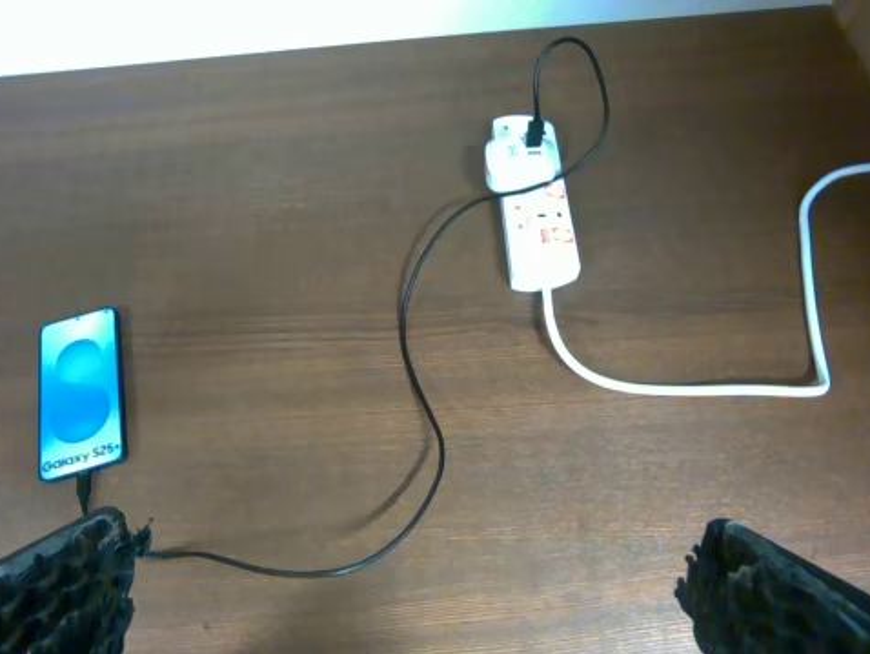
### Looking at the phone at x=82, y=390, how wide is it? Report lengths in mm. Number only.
78

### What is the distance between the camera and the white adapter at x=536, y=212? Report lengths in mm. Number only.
581

